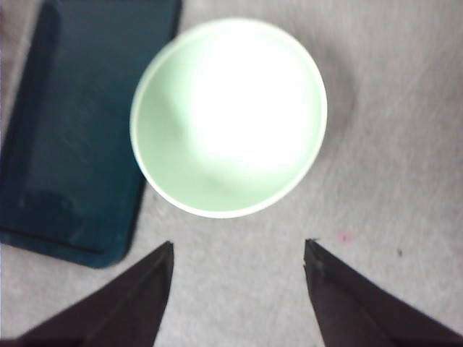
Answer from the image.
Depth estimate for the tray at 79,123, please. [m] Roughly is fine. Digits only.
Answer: 0.31
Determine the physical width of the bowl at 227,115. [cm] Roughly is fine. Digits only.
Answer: 14
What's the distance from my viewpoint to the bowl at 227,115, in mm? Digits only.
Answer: 279
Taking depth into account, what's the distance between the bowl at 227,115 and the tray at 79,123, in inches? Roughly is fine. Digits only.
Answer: 6
